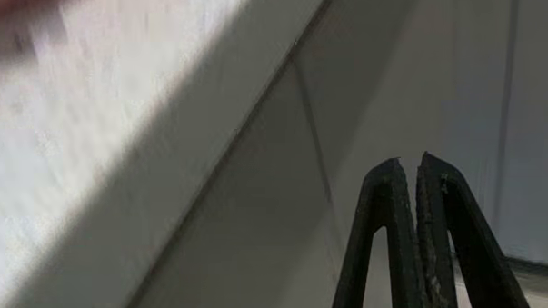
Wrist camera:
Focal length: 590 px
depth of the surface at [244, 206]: 28.7 cm.
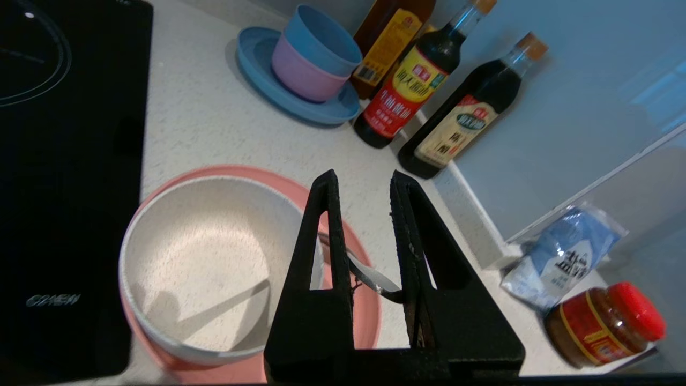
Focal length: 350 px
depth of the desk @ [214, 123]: 36.7 cm.
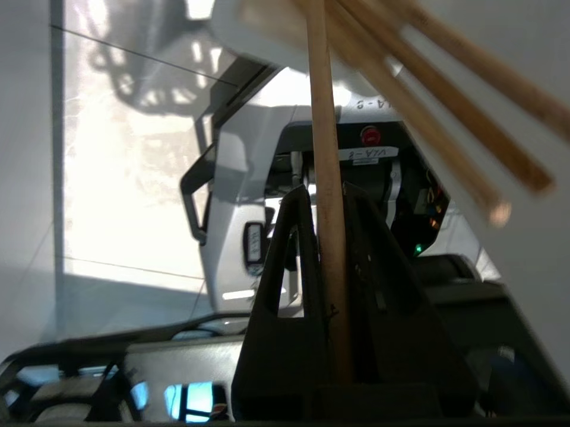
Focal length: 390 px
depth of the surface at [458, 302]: 36.4 cm.
